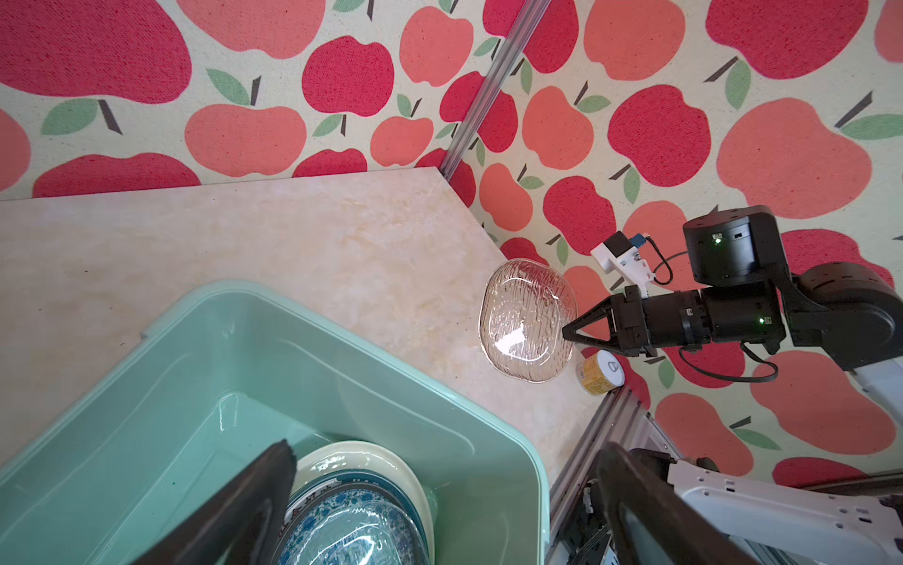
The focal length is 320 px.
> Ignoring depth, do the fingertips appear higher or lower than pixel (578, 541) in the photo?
higher
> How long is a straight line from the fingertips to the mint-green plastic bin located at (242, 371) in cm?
35.0 cm
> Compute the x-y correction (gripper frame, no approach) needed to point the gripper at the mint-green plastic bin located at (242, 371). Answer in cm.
left: 22.8 cm / down: 16.2 cm
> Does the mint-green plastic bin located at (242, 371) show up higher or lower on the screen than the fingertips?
higher
